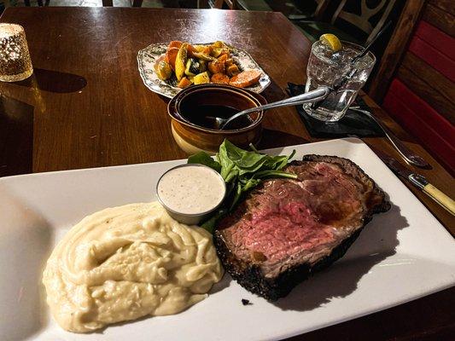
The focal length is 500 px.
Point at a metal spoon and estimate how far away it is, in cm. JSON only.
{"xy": [275, 104], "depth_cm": 49.6}
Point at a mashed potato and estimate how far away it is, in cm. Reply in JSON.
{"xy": [128, 267], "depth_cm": 37.7}
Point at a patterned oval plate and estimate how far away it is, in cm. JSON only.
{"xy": [172, 90], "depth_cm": 55.5}
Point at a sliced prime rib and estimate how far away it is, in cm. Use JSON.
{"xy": [297, 224], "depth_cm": 42.5}
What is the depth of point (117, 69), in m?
0.610
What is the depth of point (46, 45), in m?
0.637
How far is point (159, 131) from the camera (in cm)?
52.2
